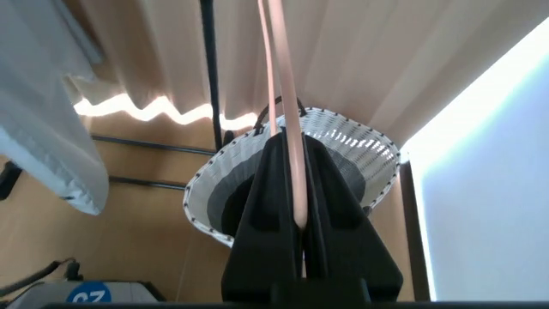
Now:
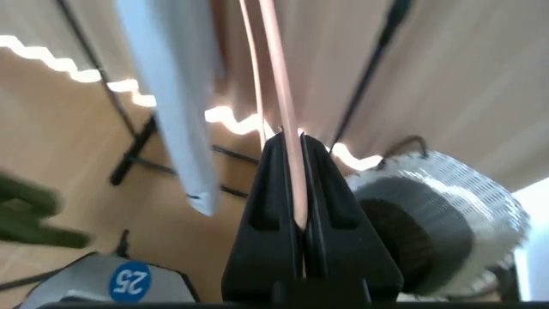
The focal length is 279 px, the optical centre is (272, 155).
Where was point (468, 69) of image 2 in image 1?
[338, 20]
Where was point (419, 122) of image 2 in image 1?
[314, 80]
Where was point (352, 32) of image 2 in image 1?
out of view
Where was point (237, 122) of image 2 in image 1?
[138, 108]
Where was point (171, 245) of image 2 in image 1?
[78, 250]
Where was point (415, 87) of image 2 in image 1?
[297, 46]
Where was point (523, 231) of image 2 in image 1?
[398, 170]
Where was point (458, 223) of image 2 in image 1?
[354, 173]
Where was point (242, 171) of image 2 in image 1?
[148, 159]
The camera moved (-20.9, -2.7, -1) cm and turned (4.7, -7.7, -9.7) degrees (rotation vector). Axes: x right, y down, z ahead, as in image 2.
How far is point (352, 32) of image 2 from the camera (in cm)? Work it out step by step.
Same point in image 1: out of view, so can't triangulate
Depth by eye ≈ 74.6 cm
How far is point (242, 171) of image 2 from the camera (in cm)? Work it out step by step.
Same point in image 1: (148, 159)
Lens distortion: small
With the camera's turn undone = (148, 159) rotated by (-4.7, 7.7, 9.7) degrees = (189, 164)
Disparity in x = 189 - 242 = -53 px
Pixels from centre = 189 - 272 = -83 px
Depth = (focal length * move right - pixels from centre * move ahead) / disparity = (279 * (-20.9) - (-83) * (-1)) / (-53) = (-5831.1 - 83) / (-53) = -5914.1 / (-53) = 111.6 cm
